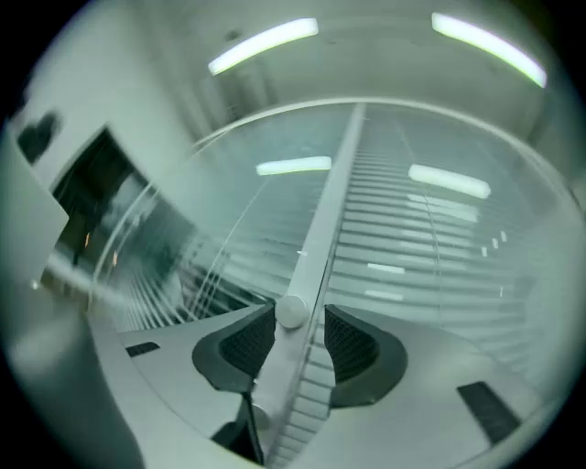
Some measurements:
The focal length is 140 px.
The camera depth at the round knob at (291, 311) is 12 cm.
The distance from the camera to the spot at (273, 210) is 26 cm.
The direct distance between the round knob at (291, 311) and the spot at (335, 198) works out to 16 cm.
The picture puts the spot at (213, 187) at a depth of 40 cm.
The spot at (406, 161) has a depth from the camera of 24 cm.
